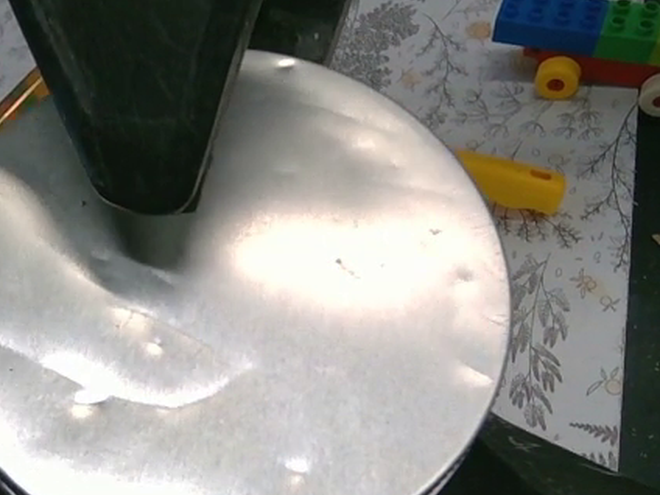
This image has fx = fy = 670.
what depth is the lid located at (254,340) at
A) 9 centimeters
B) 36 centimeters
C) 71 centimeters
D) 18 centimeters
A) 9 centimeters

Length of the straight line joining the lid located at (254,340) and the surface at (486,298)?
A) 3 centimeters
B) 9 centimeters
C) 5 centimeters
A) 3 centimeters

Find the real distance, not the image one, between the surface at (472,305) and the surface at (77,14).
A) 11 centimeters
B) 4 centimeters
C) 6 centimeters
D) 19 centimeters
C) 6 centimeters

